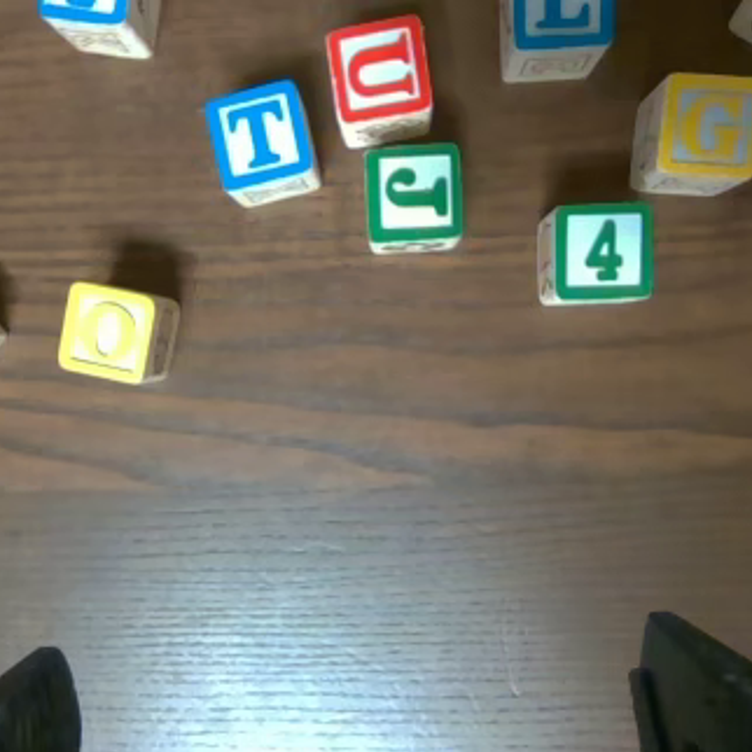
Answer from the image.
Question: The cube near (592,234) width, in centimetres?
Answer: About 3.5 centimetres.

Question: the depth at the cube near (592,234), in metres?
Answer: About 0.238 metres.

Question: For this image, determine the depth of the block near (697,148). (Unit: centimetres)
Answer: About 23.2 centimetres.

